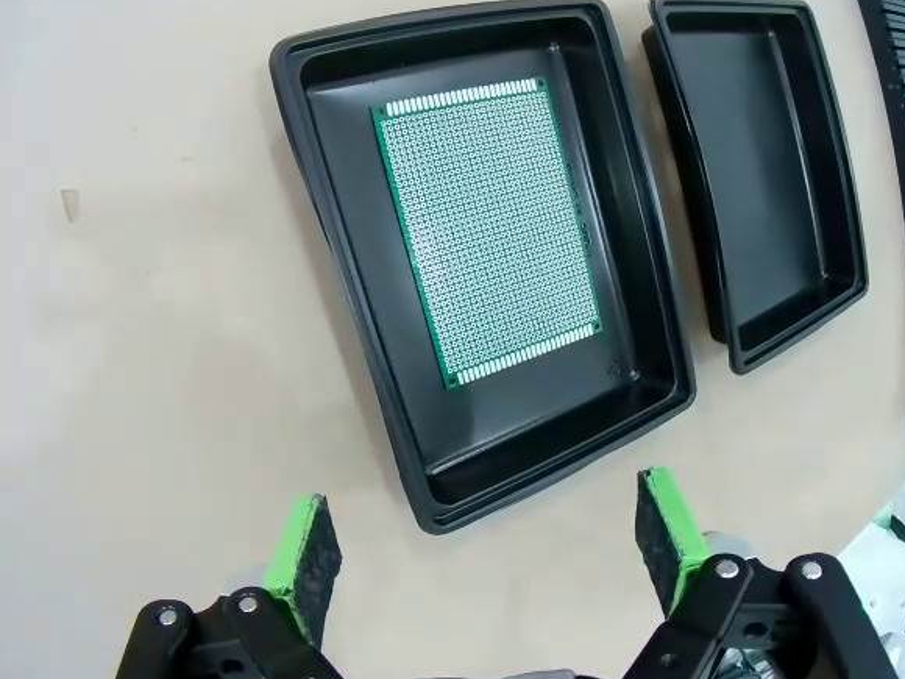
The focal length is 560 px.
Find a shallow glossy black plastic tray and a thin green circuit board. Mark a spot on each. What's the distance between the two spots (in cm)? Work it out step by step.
Shallow glossy black plastic tray: at (740, 71), depth ≈ 27.6 cm
Thin green circuit board: at (487, 206), depth ≈ 22.6 cm
Gap across the image ≈ 17.0 cm
Depth gap = 27.6 - 22.6 = 5.0 cm
Distance = sqrt(gap across the image^2 + depth gap^2) = sqrt(17.0^2 + 5.0^2) = 17.7 cm
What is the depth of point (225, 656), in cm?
8.6
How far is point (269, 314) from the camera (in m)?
0.197
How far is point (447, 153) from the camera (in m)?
0.216
